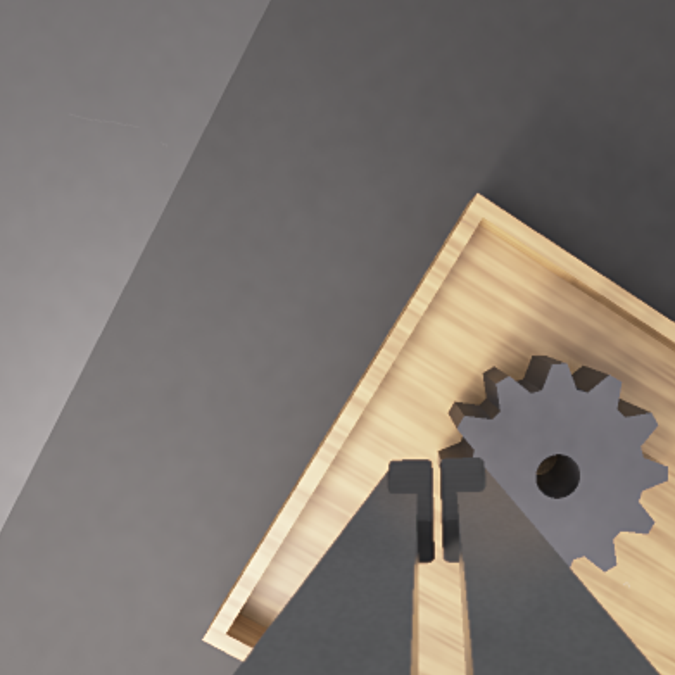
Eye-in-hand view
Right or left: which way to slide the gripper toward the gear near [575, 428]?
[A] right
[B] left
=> [A] right
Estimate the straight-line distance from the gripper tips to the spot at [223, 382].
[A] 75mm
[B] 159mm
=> [A] 75mm
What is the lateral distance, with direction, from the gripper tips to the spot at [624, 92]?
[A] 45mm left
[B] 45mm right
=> [B] 45mm right
